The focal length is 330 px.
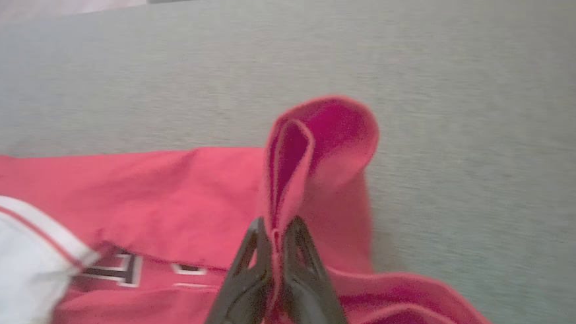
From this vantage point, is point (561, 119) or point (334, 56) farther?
point (334, 56)

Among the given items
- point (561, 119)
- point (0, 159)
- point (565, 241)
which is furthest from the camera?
point (0, 159)

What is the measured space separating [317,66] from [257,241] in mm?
205

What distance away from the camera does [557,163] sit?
0.189m

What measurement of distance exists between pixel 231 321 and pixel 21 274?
0.205 metres

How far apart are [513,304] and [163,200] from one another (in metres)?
0.207

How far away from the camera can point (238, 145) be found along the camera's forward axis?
0.233 meters

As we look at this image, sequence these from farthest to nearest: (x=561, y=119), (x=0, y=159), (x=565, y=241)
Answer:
(x=0, y=159)
(x=561, y=119)
(x=565, y=241)

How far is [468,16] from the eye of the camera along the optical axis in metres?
0.283

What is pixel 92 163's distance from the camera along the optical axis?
237 mm

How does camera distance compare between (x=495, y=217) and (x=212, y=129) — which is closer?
(x=495, y=217)

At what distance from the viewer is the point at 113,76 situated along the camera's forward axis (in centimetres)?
31.5

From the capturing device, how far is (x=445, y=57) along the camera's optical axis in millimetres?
252

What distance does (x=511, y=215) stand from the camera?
0.176 meters

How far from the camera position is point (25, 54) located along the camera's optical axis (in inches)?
15.48

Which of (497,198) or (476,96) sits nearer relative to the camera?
(497,198)

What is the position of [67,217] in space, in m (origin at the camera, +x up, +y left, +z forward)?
(-0.037, 0.150, 0.211)

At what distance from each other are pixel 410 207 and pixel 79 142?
0.262 m

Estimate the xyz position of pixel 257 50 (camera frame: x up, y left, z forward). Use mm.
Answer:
(97, 27, 296)

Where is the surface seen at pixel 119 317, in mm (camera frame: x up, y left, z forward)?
(-91, 100, 178)

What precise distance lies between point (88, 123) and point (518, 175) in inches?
12.66

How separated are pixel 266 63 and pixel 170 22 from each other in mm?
155

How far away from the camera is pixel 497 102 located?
0.719ft
